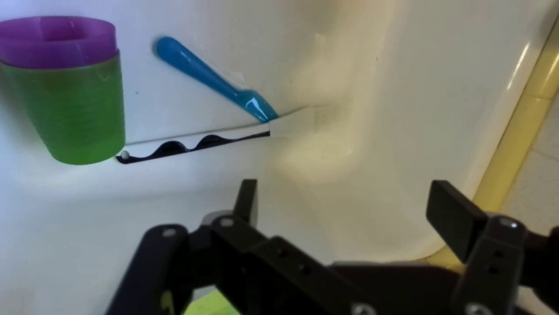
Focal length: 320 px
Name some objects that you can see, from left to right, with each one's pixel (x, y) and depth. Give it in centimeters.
- purple plastic cup: [48, 42]; 20.4 cm
- green plastic cup: [77, 113]; 23.5 cm
- blue plastic utensil: [169, 50]; 30.2 cm

